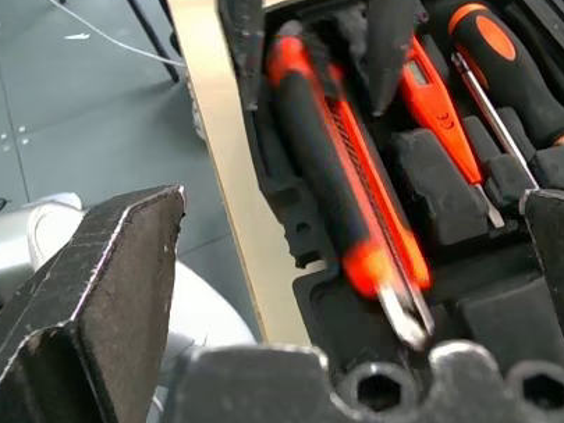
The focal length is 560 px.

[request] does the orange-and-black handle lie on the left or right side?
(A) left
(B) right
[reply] B
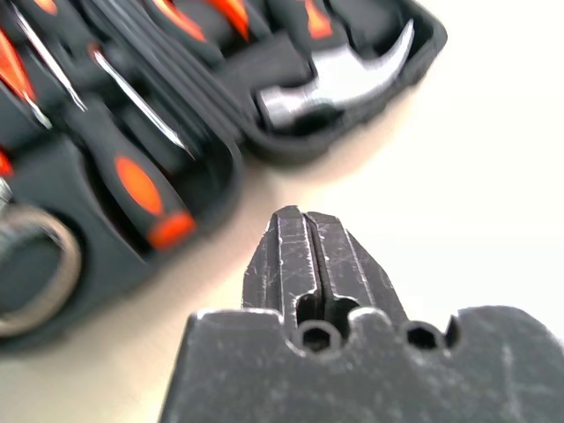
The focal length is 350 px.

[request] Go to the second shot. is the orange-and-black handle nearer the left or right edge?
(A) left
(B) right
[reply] A
